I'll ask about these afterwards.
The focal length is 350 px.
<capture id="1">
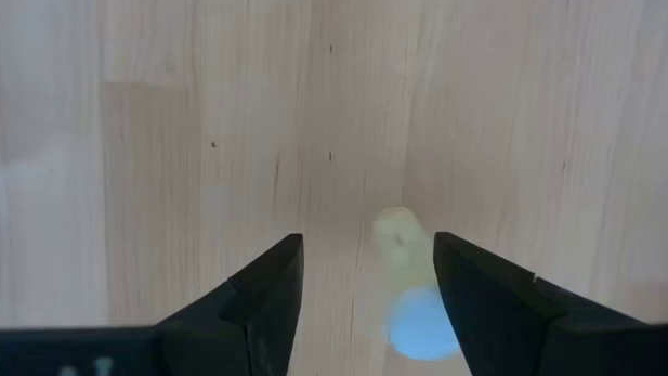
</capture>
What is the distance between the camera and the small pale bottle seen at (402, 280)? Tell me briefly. 16.7 cm or so.
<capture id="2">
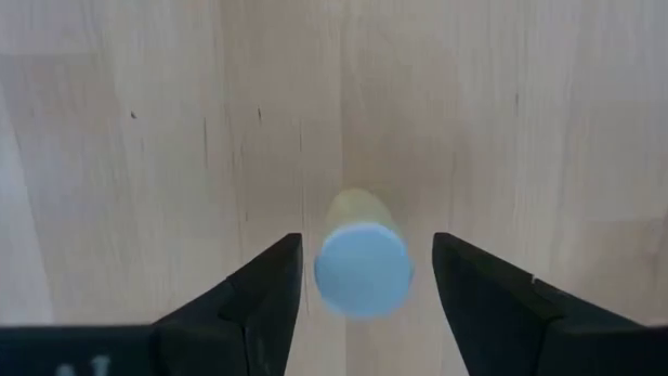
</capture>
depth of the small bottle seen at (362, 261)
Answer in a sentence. Its depth is about 9.9 cm.
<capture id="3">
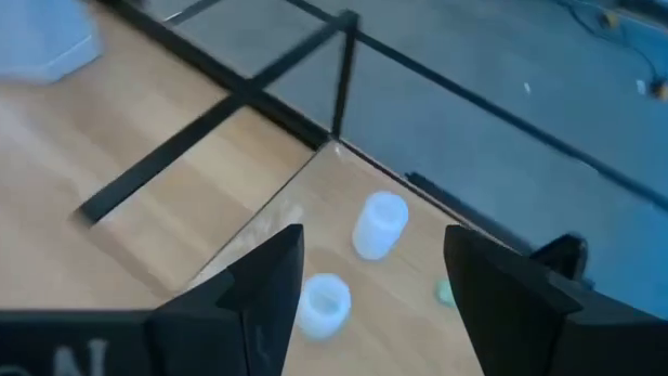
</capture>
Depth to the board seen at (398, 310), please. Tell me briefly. Close to 27.1 cm.
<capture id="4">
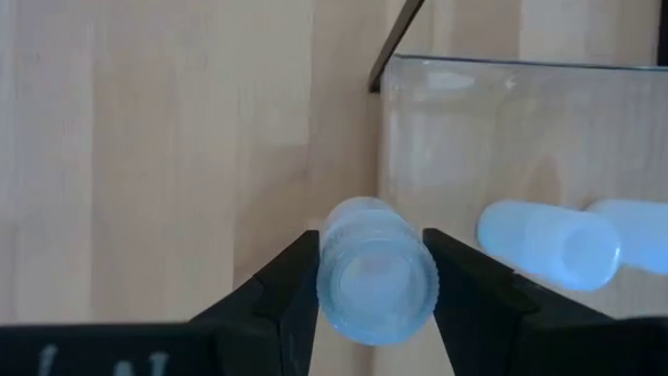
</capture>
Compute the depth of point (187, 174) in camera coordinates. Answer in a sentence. The camera is 23.2 cm from point (187, 174).
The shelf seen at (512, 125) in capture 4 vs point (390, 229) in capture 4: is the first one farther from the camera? yes
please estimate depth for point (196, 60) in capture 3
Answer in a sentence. It's about 43.8 cm away.
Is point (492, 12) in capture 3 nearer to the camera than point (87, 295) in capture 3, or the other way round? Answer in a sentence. I'd say point (87, 295) in capture 3.
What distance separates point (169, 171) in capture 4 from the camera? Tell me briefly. Depth: 23.1 cm.
